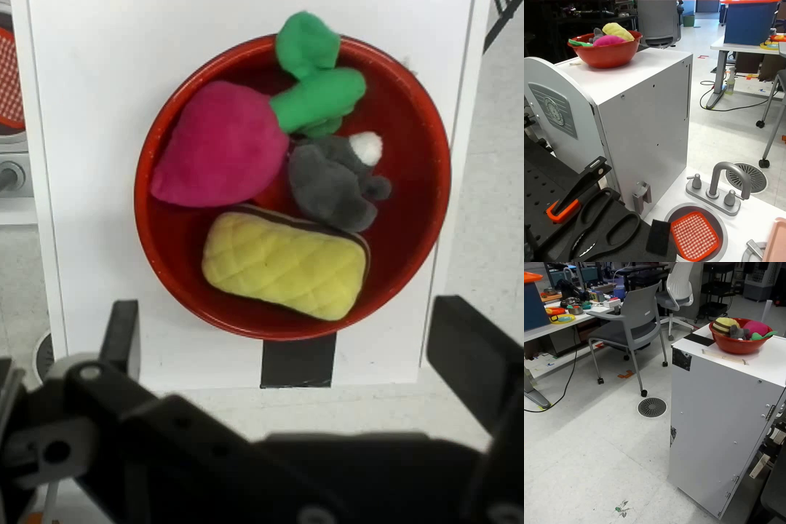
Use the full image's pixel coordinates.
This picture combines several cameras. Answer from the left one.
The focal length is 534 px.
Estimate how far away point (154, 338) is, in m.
0.350
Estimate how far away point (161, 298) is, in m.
0.342
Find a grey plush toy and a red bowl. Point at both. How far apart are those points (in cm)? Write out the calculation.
Grey plush toy: at (333, 186), depth ≈ 26.7 cm
Red bowl: at (413, 210), depth ≈ 28.2 cm
Difference in the image plane ≈ 4.8 cm
Depth difference = 28.2 − 26.7 = 1.5 cm
Straight-line distance = √(difference in the image plane² + depth difference²) = √(4.8² + 1.5²) = 5.0 cm
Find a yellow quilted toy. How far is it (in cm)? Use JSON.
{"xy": [286, 263], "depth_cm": 26.9}
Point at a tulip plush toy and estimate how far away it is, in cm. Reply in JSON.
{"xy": [224, 145], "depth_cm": 25.4}
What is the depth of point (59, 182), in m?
0.317
